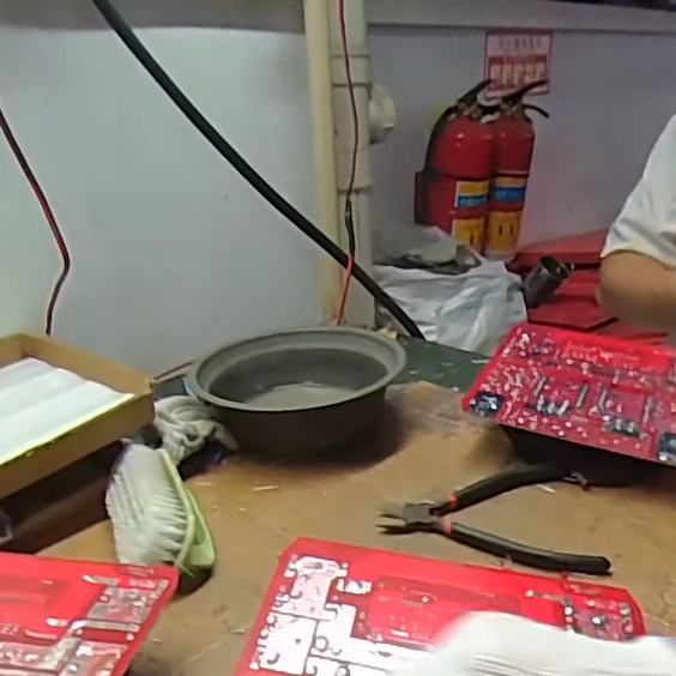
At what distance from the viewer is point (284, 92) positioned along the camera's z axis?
883mm

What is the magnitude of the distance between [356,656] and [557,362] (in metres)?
0.381

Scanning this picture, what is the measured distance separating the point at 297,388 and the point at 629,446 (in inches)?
12.23

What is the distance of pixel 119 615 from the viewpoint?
35.3cm

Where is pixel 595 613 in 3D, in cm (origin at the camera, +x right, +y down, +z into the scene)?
(12.8, 13.7, 35.1)

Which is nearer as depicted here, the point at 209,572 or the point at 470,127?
the point at 209,572

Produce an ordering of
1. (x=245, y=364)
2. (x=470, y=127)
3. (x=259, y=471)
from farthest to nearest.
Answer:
(x=470, y=127) > (x=245, y=364) > (x=259, y=471)

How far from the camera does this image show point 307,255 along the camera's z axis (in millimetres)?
878

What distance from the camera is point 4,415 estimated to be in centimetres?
56.1

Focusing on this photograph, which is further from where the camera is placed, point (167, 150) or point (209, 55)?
point (209, 55)

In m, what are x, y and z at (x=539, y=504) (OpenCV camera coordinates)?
(0.147, 0.121, 0.512)

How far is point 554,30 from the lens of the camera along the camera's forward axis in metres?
1.640

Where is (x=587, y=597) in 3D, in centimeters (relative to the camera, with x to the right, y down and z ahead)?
(12.8, 13.2, 35.9)

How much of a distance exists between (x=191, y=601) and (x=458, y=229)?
1.067m

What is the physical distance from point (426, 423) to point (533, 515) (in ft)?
0.511

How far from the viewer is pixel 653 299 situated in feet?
2.771

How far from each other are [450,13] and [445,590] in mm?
1212

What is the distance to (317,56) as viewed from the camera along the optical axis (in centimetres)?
85.8

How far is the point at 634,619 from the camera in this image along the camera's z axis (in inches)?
13.72

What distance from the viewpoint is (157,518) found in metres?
0.434

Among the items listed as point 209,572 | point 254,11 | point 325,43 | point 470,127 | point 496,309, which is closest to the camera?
point 209,572

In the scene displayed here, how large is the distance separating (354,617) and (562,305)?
4.391 feet

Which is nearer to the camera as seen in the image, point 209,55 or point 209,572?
point 209,572
